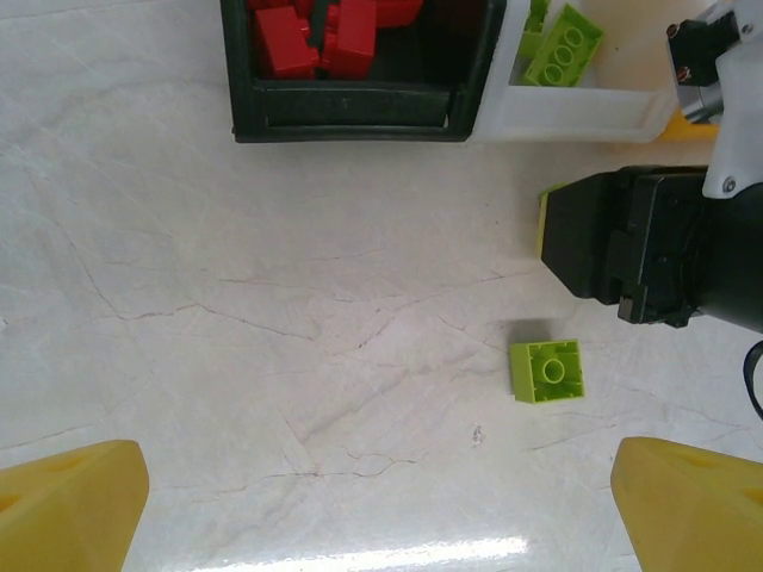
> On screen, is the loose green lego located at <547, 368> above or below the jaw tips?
above
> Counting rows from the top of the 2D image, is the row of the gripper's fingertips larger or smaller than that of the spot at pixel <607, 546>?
smaller
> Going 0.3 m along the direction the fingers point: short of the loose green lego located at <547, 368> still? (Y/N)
N
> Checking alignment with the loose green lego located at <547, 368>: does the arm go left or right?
right
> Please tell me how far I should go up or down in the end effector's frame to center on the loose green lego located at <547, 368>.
down: 0.079 m
